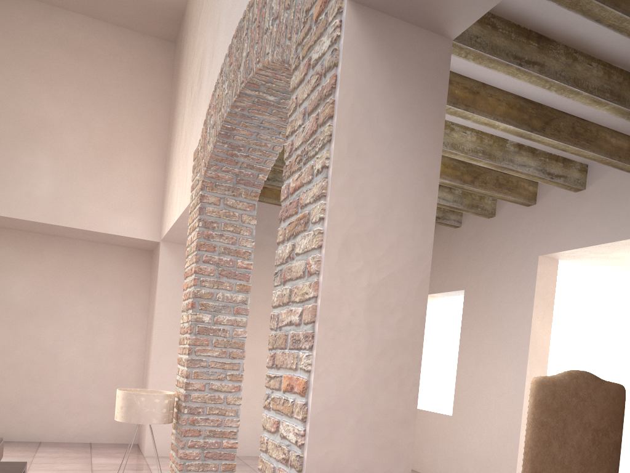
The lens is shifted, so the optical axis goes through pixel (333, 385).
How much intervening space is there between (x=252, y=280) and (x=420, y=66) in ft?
15.1

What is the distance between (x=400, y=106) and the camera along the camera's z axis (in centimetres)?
176

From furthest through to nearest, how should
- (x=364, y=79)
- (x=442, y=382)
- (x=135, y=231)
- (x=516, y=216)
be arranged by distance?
(x=442, y=382), (x=135, y=231), (x=516, y=216), (x=364, y=79)

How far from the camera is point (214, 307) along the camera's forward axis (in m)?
3.78

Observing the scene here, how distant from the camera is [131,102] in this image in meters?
5.60

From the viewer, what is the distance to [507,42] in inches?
108

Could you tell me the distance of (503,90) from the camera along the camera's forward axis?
3.40 metres

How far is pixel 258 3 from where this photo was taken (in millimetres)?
2612

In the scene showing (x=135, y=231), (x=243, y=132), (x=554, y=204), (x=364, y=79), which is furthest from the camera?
(x=135, y=231)

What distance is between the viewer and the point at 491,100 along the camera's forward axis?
3372mm

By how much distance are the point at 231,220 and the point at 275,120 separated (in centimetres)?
85

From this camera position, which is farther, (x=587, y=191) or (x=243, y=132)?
(x=587, y=191)

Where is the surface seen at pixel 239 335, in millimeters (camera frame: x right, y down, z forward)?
(-657, -348, 3859)

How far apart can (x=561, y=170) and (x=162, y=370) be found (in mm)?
4152

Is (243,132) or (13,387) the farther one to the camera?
(13,387)

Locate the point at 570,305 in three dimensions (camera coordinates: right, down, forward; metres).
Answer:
(3.49, -1.18, 8.22)

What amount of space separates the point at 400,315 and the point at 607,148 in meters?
2.91

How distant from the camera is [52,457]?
17.6 feet

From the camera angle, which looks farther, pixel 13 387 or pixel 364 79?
pixel 13 387

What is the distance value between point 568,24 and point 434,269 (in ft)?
11.9

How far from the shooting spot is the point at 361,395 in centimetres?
179

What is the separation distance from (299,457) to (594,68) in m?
2.73

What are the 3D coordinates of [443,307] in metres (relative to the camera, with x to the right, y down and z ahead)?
(1.95, -1.39, 9.95)
